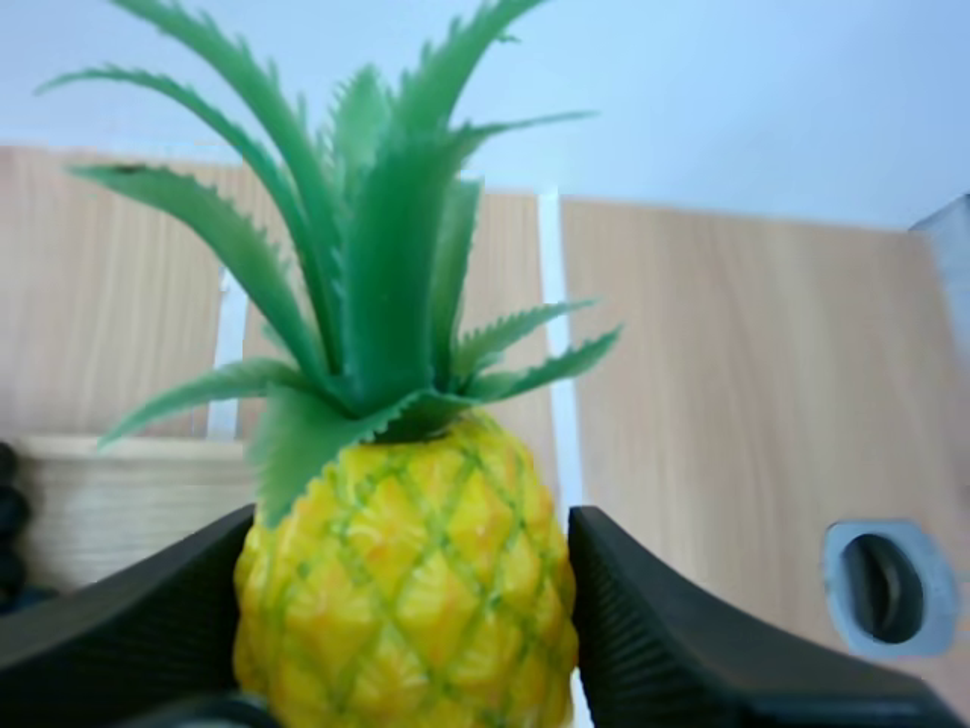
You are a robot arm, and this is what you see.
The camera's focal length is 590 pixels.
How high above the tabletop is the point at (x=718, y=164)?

It's 1.6 inches up.

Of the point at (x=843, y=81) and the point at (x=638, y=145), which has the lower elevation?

The point at (x=638, y=145) is lower.

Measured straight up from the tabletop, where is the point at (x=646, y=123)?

Its height is 2.6 inches.

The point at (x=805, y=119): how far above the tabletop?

It's 3.2 inches up.

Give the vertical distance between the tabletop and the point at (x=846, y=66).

Its height is 4.5 inches.

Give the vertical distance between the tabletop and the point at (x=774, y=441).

It's 0.0 inches up.

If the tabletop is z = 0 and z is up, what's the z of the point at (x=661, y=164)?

It's 1.4 inches up.

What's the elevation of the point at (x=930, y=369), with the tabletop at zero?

It's 0.0 inches up.

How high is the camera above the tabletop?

The camera is at 11.1 inches.

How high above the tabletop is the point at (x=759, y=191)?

Its height is 0.9 inches.

